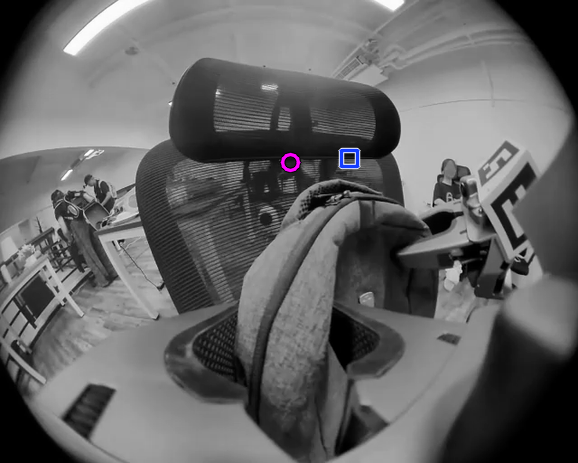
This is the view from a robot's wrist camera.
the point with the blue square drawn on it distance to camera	21.6 centimetres
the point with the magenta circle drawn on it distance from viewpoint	18.6 centimetres
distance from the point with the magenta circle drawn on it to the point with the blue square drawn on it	11.4 centimetres
